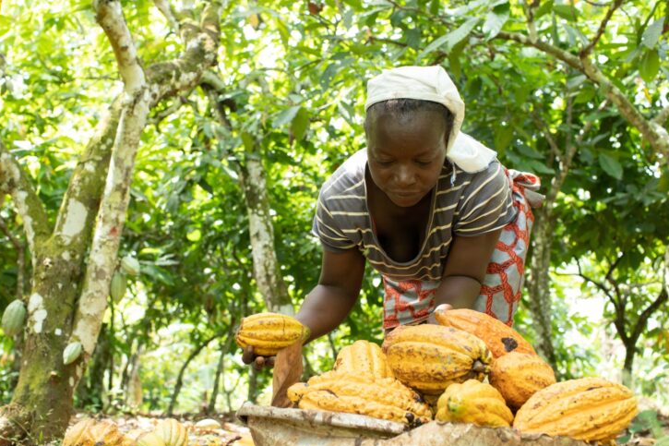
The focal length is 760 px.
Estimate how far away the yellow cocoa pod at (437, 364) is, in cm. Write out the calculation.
Opposite edges: (385, 358), (492, 358)
Real size ≈ 21.9 cm
Size in the image = 492 - 385 = 107 px
Depth = focal length × real size / size in the image = 760 × 21.9 / 107 = 155.6 cm
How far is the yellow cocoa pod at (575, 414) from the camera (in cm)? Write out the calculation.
Opposite edges: (526, 401), (635, 415)
Real size ≈ 19.9 cm
Size in the image = √((635 - 526)² + (415 - 401)²) = 110 px
Depth = focal length × real size / size in the image = 760 × 19.9 / 110 = 137.5 cm
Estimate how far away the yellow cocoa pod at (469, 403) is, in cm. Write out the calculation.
Opposite edges: (435, 408), (513, 416)
Real size ≈ 14.2 cm
Size in the image = √((513 - 435)² + (416 - 408)²) = 78 px
Depth = focal length × real size / size in the image = 760 × 14.2 / 78 = 138.4 cm
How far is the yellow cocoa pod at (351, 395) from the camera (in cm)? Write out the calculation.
Opposite edges: (287, 389), (432, 412)
Real size ≈ 28.5 cm
Size in the image = √((432 - 287)² + (412 - 389)²) = 147 px
Depth = focal length × real size / size in the image = 760 × 28.5 / 147 = 147.3 cm
